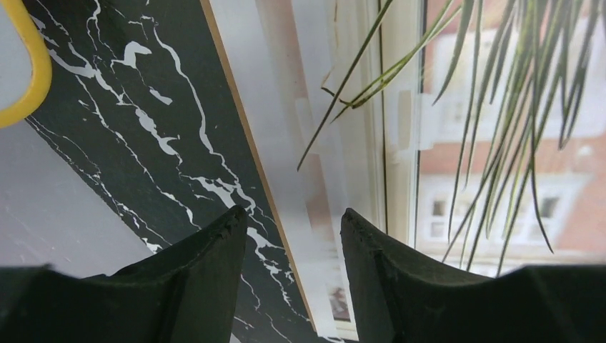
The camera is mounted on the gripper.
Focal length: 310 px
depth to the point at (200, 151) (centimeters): 15.7
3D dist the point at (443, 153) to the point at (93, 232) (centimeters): 25.1
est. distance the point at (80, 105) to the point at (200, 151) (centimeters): 6.6
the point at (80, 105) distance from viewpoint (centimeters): 15.6
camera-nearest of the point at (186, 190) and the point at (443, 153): point at (443, 153)
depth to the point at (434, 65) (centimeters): 10.5
